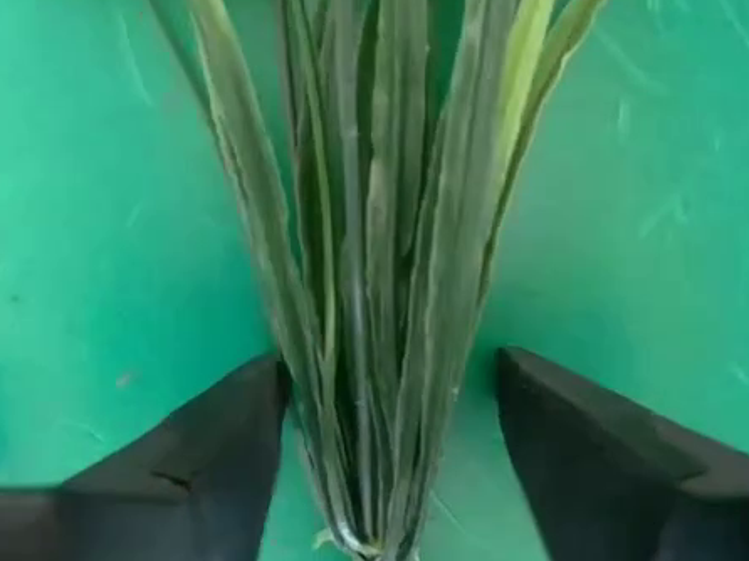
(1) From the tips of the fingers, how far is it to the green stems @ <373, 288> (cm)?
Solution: 2.3
